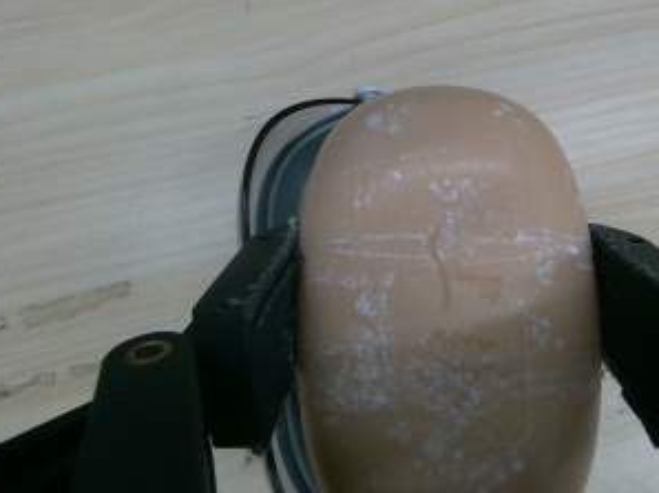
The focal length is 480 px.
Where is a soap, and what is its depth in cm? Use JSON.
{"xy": [450, 350], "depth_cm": 7.6}
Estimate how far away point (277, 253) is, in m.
0.08
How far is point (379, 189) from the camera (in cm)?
8.2
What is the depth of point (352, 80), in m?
0.20
